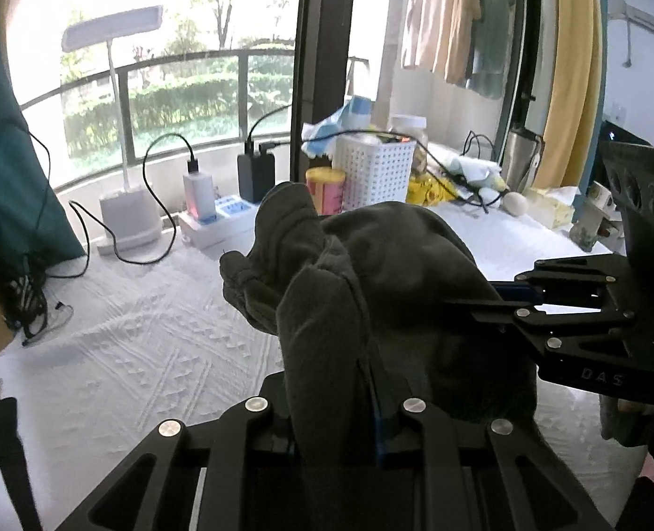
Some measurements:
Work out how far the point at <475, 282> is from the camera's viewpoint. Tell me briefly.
I'd say 0.146 meters.
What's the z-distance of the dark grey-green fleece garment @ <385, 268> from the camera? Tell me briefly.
Close to 0.155 meters.
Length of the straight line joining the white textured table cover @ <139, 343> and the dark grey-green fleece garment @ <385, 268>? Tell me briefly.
Approximately 0.214 meters.
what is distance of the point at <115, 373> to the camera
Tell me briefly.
I'd estimate 0.179 meters.
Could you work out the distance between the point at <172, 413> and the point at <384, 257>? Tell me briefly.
About 0.179 meters.
